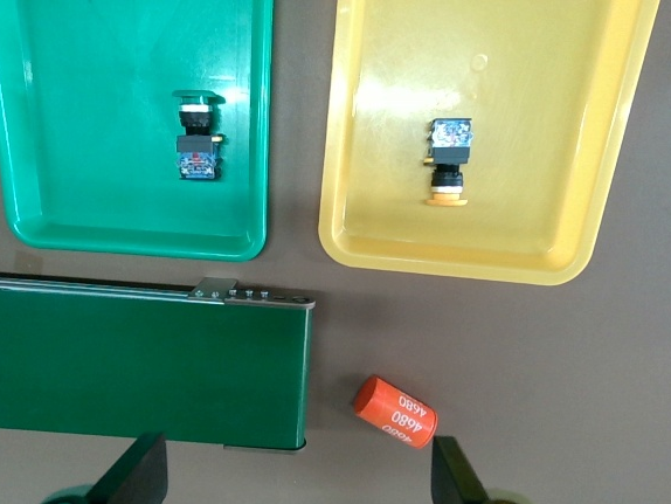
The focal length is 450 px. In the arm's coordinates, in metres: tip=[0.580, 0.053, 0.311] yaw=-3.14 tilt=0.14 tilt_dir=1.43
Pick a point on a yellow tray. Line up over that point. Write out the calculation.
Yellow tray: at (542, 73)
Spot straight below the gripper: (326, 262)
Offset right in the image ≈ 0.201 m
Offset up in the image ≈ 0.179 m
Image right, in the arm's axes = (cos(yaw), sin(yaw)) = (cos(-3.14), sin(-3.14)) = (-1.000, -0.002)
Image up, in the arm's axes = (-sin(yaw), cos(yaw)) = (0.002, -1.000)
Move = offset right · image right + offset up · image up = 0.201 · (-1.000, -0.002) + 0.179 · (0.002, -1.000) = (-0.201, -0.179) m
New position = tip + move = (0.580, 0.053) + (-0.201, -0.179) = (0.379, -0.126) m
Distance to move = √((-0.201)² + (-0.179)²) = 0.269 m
Already lined up (within 0.02 m)? 0.269 ≥ 0.02, so no
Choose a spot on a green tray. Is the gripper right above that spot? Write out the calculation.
Green tray: at (85, 75)
Spot straight below the gripper: (326, 262)
Offset right in the image ≈ -0.223 m
Offset up in the image ≈ 0.181 m
Image right, in the arm's axes = (cos(yaw), sin(yaw)) = (cos(-3.14), sin(-3.14)) = (-1.000, -0.002)
Image up, in the arm's axes = (-sin(yaw), cos(yaw)) = (0.002, -1.000)
Move = offset right · image right + offset up · image up = -0.223 · (-1.000, -0.002) + 0.181 · (0.002, -1.000) = (0.223, -0.181) m
New position = tip + move = (0.580, 0.053) + (0.223, -0.181) = (0.803, -0.128) m
Distance to move = √(0.223² + (-0.181)²) = 0.287 m
Lined up (within 0.02 m)? 0.287 ≥ 0.02, so no
